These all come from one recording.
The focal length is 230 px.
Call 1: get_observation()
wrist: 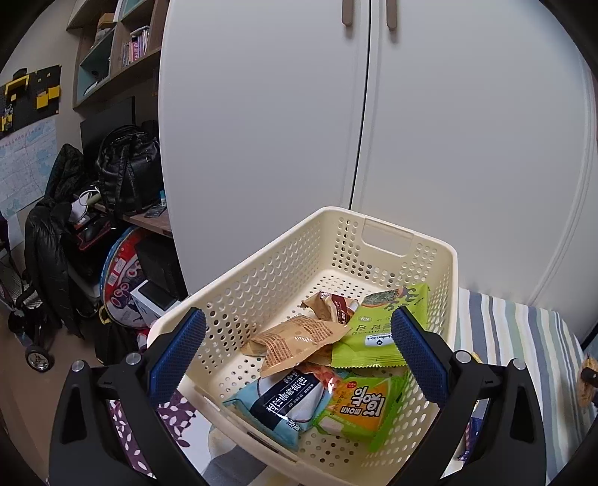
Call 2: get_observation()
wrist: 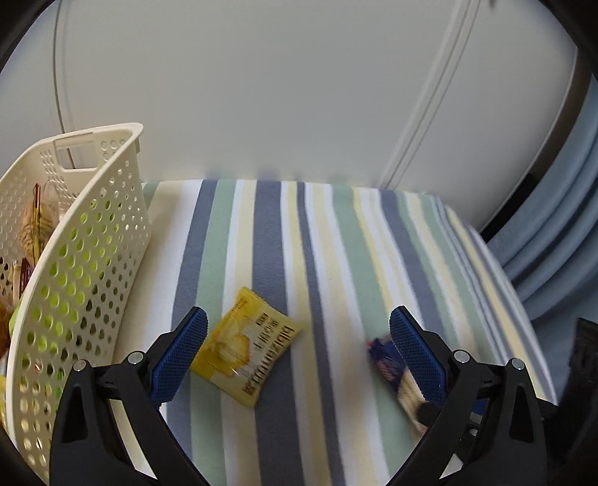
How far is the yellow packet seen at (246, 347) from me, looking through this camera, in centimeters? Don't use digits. fourteen centimetres
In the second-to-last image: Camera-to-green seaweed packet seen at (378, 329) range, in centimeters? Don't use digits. nineteen centimetres
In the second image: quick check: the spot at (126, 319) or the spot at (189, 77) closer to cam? the spot at (126, 319)
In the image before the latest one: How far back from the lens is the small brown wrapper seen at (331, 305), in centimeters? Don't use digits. twenty-four centimetres
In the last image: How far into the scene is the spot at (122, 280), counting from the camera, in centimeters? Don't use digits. fourteen centimetres
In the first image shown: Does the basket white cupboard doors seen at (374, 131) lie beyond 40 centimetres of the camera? nope
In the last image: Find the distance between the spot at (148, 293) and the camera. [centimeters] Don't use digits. fifteen centimetres
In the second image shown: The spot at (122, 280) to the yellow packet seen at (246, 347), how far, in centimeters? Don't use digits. eleven centimetres
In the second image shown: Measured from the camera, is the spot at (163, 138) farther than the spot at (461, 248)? nope
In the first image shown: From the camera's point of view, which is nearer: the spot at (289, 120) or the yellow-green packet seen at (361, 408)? the yellow-green packet seen at (361, 408)
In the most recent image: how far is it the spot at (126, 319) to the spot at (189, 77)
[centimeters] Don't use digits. twenty-two centimetres
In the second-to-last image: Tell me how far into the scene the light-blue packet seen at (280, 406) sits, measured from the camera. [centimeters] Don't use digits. fifteen centimetres
